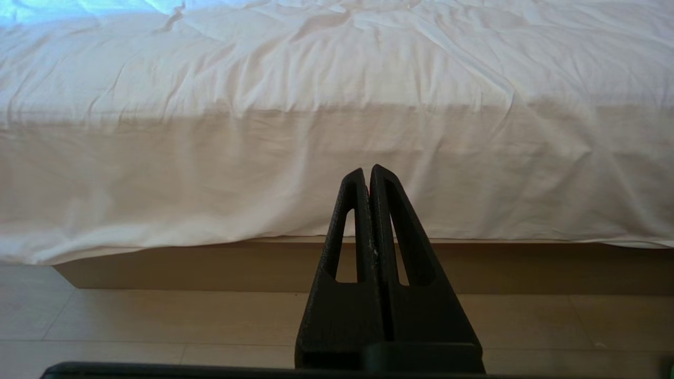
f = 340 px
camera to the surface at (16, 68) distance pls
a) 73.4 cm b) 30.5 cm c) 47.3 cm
c) 47.3 cm

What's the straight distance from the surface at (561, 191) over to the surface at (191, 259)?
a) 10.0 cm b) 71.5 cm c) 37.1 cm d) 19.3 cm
b) 71.5 cm

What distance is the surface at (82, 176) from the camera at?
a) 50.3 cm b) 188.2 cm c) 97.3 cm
a) 50.3 cm

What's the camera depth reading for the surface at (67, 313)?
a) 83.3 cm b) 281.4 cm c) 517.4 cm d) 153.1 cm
a) 83.3 cm

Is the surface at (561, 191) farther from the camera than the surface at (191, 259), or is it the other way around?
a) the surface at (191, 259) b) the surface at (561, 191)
a) the surface at (191, 259)

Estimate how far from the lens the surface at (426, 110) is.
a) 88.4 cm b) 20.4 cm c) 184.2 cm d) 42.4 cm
d) 42.4 cm

